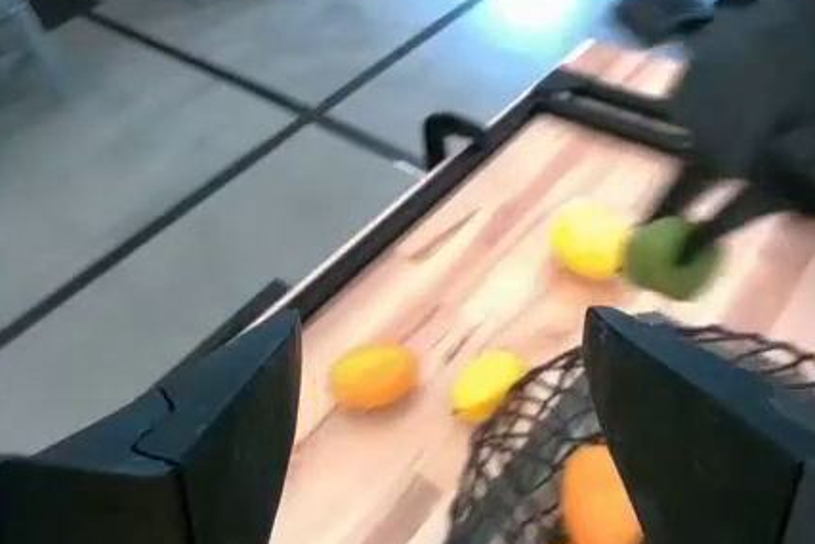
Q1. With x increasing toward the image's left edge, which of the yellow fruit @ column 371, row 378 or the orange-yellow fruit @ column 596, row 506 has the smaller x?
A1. the orange-yellow fruit

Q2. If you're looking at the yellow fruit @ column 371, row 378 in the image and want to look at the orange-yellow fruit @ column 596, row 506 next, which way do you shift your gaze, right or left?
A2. right

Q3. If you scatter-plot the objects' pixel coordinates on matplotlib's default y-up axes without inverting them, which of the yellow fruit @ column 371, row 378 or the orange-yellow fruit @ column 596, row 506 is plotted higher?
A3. the orange-yellow fruit

